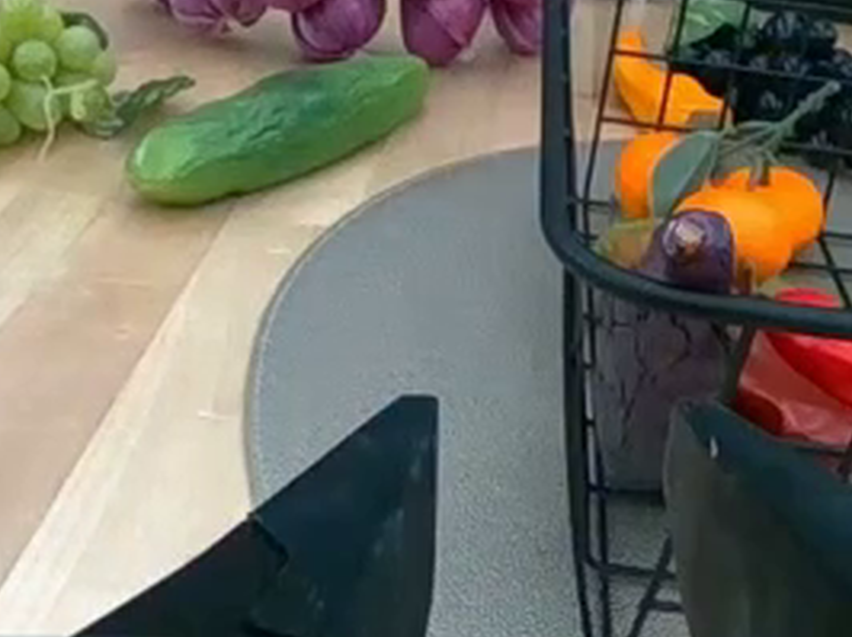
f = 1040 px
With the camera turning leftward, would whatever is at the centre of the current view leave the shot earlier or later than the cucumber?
earlier
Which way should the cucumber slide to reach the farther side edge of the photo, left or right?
right
